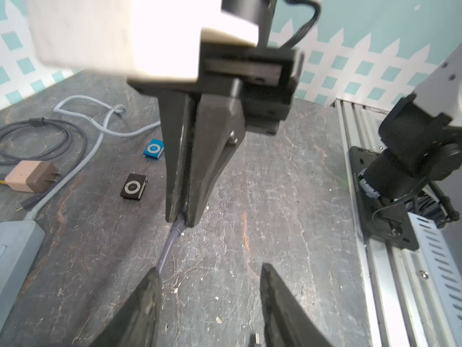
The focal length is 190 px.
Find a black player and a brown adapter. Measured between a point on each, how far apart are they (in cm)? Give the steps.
Black player: pixel (133, 186), depth: about 29.9 cm
Brown adapter: pixel (29, 181), depth: about 27.5 cm
Offset across the image: about 13.8 cm
Depth offset = 29.9 - 27.5 = 2.4 cm
Distance = sqrt(offset across the image^2 + depth offset^2) = sqrt(13.8^2 + 2.4^2) = 14.0 cm
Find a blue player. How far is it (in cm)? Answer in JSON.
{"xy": [154, 148], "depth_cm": 35.7}
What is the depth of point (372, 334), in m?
0.213
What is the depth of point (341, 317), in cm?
22.0
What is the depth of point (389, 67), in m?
0.478
